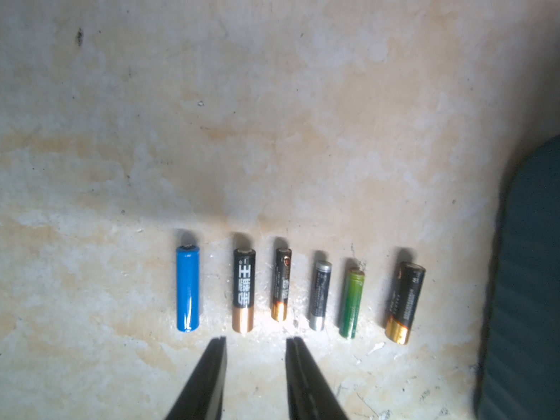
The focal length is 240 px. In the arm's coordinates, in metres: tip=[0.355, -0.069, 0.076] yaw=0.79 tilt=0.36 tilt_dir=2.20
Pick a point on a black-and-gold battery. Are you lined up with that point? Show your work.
Black-and-gold battery: pixel (243, 256)
Spot straight below the gripper: (257, 283)
Error right in the image ≈ -0.009 m
Error up in the image ≈ 0.022 m
Image right, in the arm's axes = (cos(yaw), sin(yaw)) = (cos(0.79), sin(0.79)) = (0.704, 0.710)
Image up, in the arm's axes = (-sin(yaw), cos(yaw)) = (-0.710, 0.704)
Move = error right × image right + error up × image up = -0.009 × (0.704, 0.710) + 0.022 × (-0.710, 0.704) = (-0.022, 0.009) m
Goal = tip + move = (0.355, -0.069) + (-0.022, 0.009) = (0.333, -0.060) m
Length of the move = √((-0.022)² + 0.009²) = 0.024 m
Lined up (within 0.02 m)? 0.024 ≥ 0.02, so no
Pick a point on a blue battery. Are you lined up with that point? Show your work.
Blue battery: pixel (186, 252)
Spot straight below the gripper: (257, 283)
Error right in the image ≈ -0.042 m
Error up in the image ≈ 0.025 m
Image right, in the arm's axes = (cos(yaw), sin(yaw)) = (cos(0.79), sin(0.79)) = (0.704, 0.710)
Image up, in the arm's axes = (-sin(yaw), cos(yaw)) = (-0.710, 0.704)
Move = error right × image right + error up × image up = -0.042 × (0.704, 0.710) + 0.025 × (-0.710, 0.704) = (-0.047, -0.012) m
Goal = tip + move = (0.355, -0.069) + (-0.047, -0.012) = (0.308, -0.081) m
Length of the move = √((-0.047)² + (-0.012)²) = 0.049 m
Lined up (within 0.02 m)? 0.049 ≥ 0.02, so no
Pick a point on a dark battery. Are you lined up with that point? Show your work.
Dark battery: pixel (283, 253)
Spot straight below the gripper: (257, 283)
Error right in the image ≈ 0.015 m
Error up in the image ≈ 0.022 m
Image right, in the arm's axes = (cos(yaw), sin(yaw)) = (cos(0.79), sin(0.79)) = (0.704, 0.710)
Image up, in the arm's axes = (-sin(yaw), cos(yaw)) = (-0.710, 0.704)
Move = error right × image right + error up × image up = 0.015 × (0.704, 0.710) + 0.022 × (-0.710, 0.704) = (-0.005, 0.026) m
Goal = tip + move = (0.355, -0.069) + (-0.005, 0.026) = (0.350, -0.043) m
Length of the move = √((-0.005)² + 0.026²) = 0.026 m
Lined up (within 0.02 m)? 0.026 ≥ 0.02, so no
